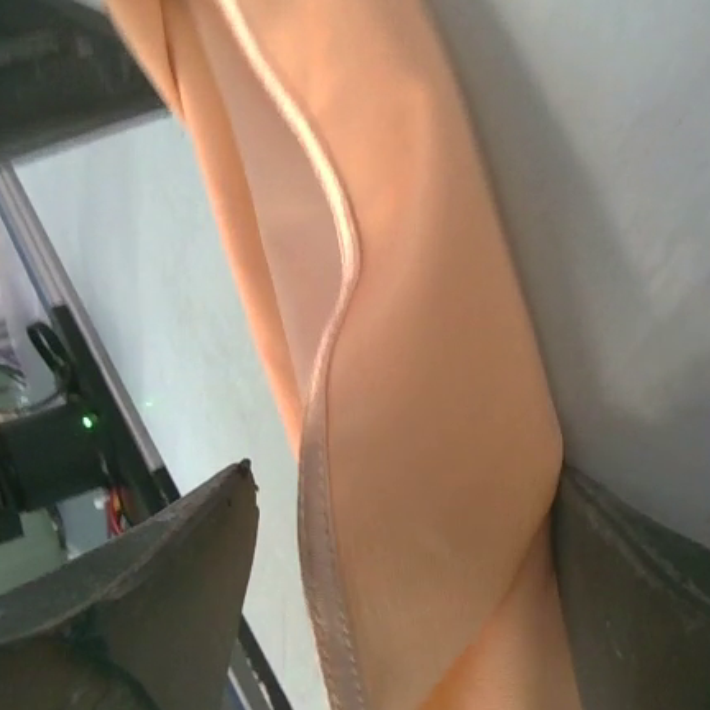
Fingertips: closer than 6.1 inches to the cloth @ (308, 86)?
Yep
